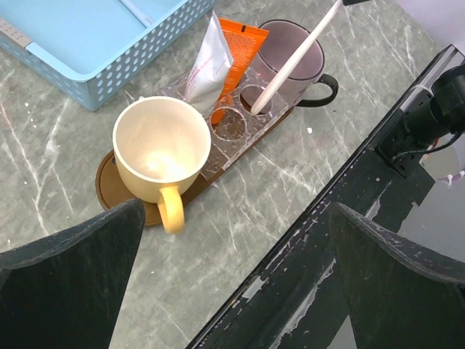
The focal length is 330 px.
[INFO] the yellow mug at (162, 142) lateral side: left
[INFO] the purple mug at (288, 34) side relative to gripper (left/right): right
[INFO] fingertip plane to the yellow mug at (162, 142) (mm): 158
[INFO] fingertips to the tray at (67, 29) (mm): 408
